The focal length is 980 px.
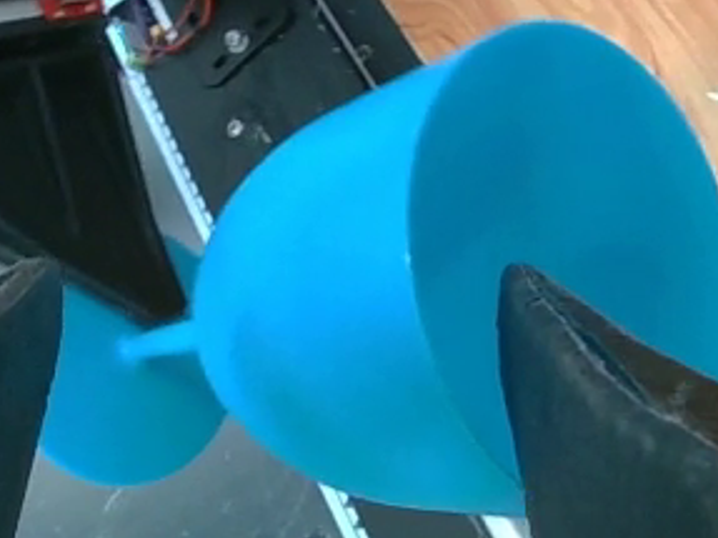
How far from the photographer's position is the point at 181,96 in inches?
22.63

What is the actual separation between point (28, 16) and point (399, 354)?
0.160 m

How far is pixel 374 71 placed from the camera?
515 mm

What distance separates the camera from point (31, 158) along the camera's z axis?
25.7 centimetres

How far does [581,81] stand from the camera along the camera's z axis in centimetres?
16.8

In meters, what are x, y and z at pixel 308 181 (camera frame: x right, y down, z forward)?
(-0.009, -0.015, 0.164)

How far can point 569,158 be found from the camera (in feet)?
0.553

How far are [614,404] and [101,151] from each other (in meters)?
0.207

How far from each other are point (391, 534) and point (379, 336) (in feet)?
1.139

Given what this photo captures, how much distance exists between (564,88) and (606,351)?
71 mm

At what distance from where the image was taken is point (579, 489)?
0.341 ft

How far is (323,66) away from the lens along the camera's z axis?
525 millimetres

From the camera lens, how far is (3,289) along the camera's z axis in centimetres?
12.8

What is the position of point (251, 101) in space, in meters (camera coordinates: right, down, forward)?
(-0.062, -0.096, 0.547)

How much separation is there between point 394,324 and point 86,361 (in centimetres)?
14.9

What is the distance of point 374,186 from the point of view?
148mm

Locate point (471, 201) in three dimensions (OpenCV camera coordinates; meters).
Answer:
(0.017, -0.011, 0.153)

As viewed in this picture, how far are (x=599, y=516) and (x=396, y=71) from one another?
0.430 m
